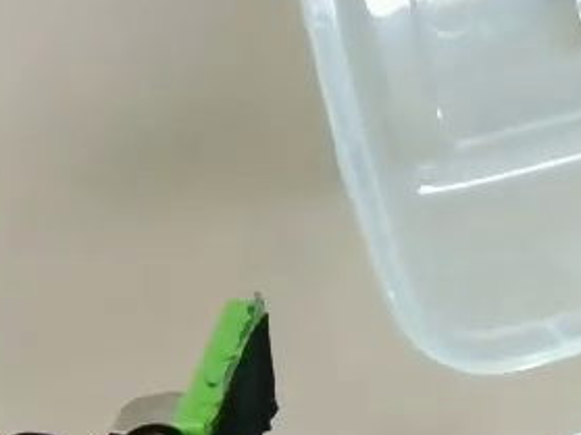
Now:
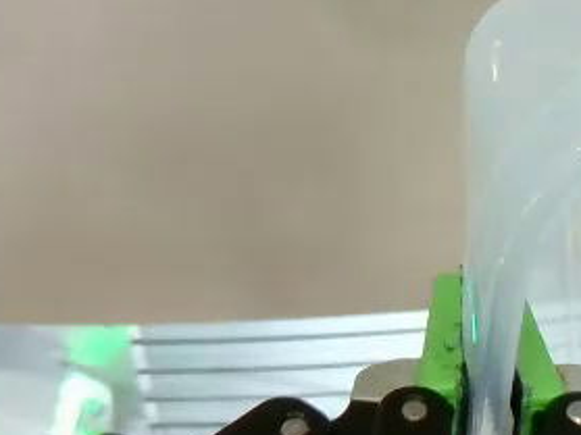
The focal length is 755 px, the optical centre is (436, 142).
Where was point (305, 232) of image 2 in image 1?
[421, 425]
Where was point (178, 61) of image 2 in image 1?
[304, 338]
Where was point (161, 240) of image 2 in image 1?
out of view
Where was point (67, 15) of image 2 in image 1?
[212, 326]
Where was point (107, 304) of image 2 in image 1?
out of view
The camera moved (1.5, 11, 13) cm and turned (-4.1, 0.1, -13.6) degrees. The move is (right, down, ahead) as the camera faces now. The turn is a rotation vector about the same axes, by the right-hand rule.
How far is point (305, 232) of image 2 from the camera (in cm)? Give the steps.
In image 1: (421, 425)
Lens distortion: too large to triangulate
Depth ≈ 39.8 cm
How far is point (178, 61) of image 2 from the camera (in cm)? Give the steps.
In image 1: (304, 338)
Lens distortion: too large to triangulate
Depth ≈ 35.3 cm
